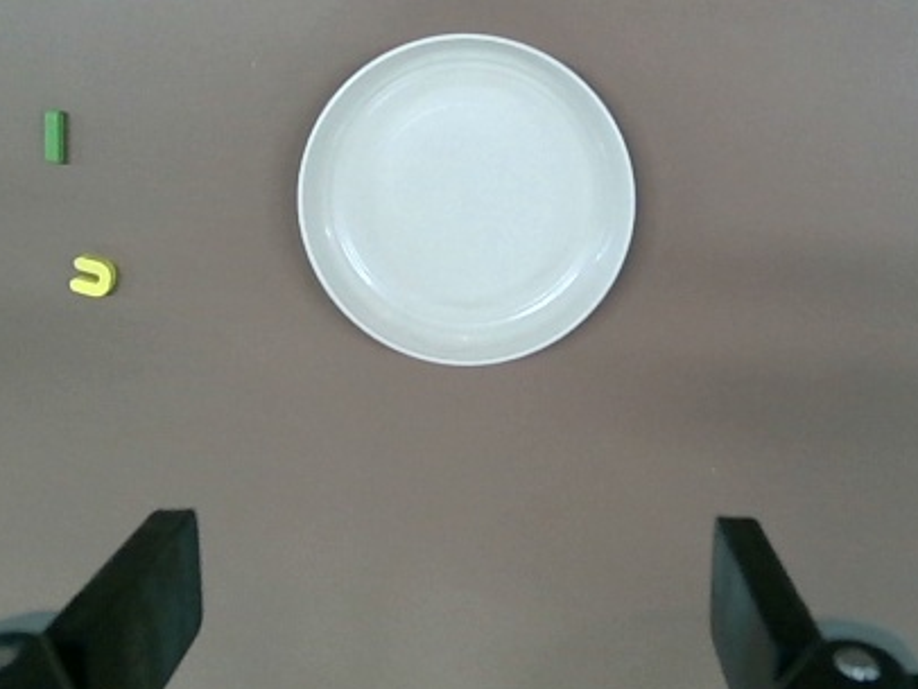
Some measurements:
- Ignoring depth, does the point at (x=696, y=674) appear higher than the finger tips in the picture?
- No.
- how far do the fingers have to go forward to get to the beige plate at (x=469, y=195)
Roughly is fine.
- 15 in.
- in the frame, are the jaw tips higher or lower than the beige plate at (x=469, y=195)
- Lower.
